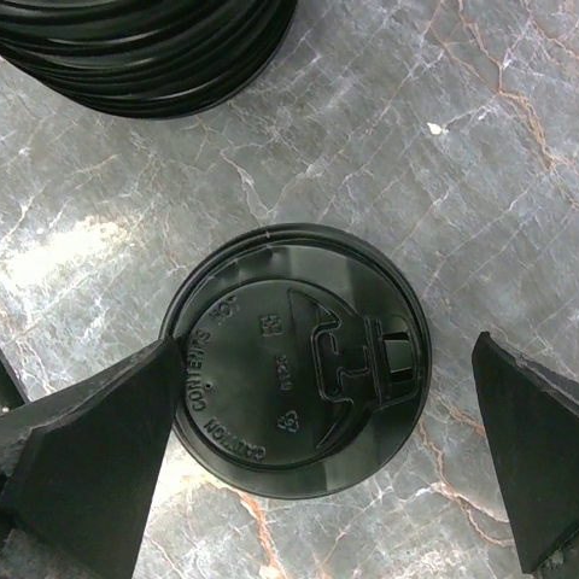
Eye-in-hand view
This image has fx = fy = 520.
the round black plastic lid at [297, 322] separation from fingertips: 12 millimetres
